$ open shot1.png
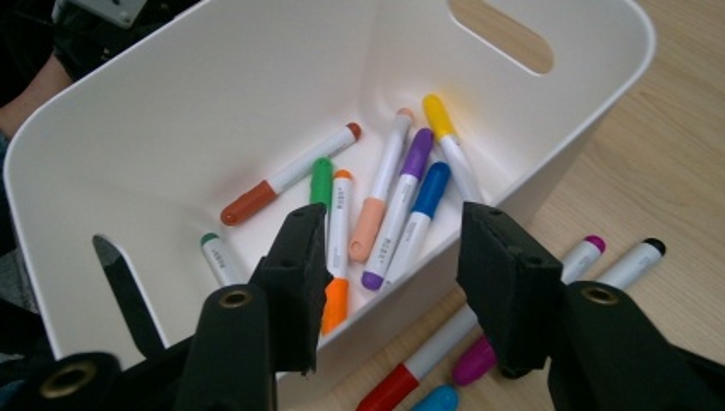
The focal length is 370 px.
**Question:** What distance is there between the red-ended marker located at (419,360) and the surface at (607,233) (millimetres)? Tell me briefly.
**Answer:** Straight line: 159 mm.

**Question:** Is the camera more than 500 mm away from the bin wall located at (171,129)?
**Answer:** no

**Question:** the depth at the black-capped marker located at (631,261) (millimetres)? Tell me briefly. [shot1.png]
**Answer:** Maybe 243 mm.

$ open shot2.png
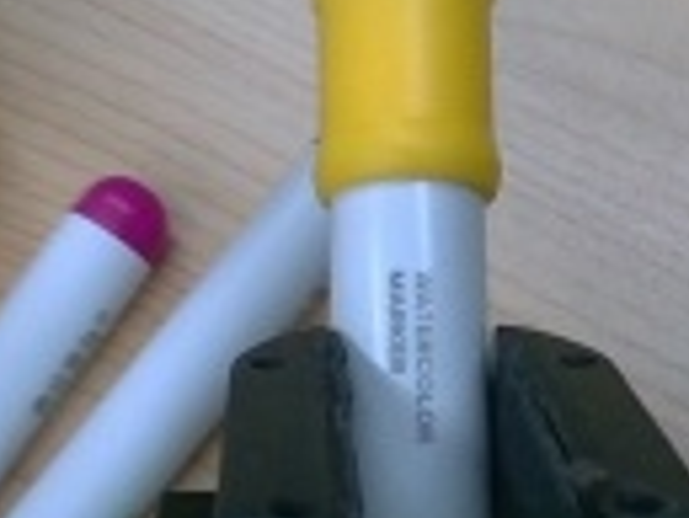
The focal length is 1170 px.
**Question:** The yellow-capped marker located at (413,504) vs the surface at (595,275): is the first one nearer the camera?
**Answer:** yes

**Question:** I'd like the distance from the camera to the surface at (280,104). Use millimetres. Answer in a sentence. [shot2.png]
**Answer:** The surface at (280,104) sits about 187 mm away.

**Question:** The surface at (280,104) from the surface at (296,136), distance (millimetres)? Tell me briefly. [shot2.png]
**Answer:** Best guess: 6 mm.

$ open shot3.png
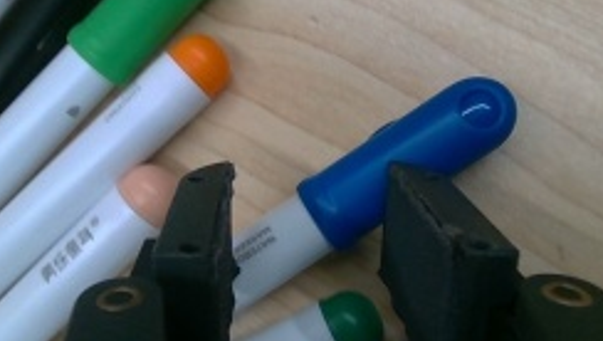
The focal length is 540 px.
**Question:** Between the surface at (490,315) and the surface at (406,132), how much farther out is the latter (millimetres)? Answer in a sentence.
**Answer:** Depth difference is 43 mm.

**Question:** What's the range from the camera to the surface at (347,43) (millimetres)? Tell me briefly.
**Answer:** About 128 mm.

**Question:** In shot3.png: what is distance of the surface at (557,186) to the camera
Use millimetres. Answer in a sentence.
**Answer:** That's 120 mm.

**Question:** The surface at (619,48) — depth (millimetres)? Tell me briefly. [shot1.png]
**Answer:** About 161 mm.

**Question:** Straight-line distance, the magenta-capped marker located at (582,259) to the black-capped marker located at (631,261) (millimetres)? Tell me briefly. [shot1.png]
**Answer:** approx 33 mm

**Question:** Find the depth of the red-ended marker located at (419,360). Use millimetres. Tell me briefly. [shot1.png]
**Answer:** 229 mm or so.

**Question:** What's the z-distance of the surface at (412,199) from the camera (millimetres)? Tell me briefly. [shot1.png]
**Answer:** About 278 mm.

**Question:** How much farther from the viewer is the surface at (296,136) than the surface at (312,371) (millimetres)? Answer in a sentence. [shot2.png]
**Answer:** The surface at (296,136) is farther by 93 mm.

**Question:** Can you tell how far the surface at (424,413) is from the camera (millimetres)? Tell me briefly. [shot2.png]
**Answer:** Roughly 93 mm.

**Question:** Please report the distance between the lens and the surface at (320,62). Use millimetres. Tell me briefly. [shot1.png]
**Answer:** Depth: 268 mm.

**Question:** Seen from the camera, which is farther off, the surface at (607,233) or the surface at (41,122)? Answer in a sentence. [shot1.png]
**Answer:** The surface at (607,233) lies farther out.

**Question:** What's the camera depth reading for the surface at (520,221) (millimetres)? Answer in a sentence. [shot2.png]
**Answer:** The surface at (520,221) sits about 174 mm away.

